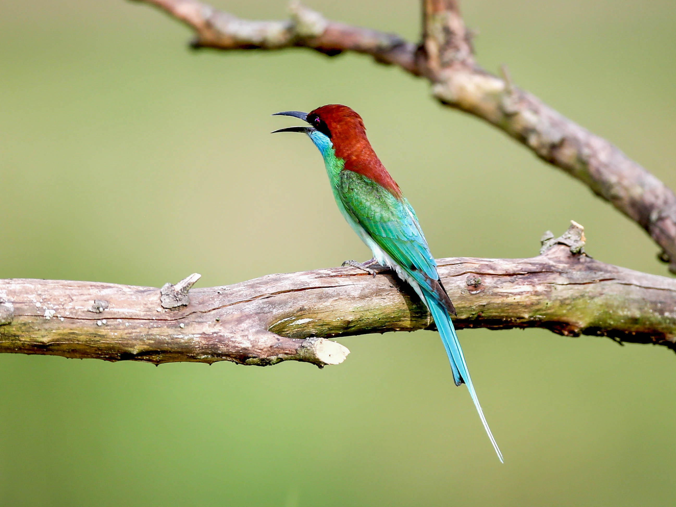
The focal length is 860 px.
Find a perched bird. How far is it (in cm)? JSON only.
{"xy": [384, 221], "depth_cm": 55.5}
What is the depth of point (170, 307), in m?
0.469
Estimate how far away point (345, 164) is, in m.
0.586
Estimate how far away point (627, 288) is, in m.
0.558
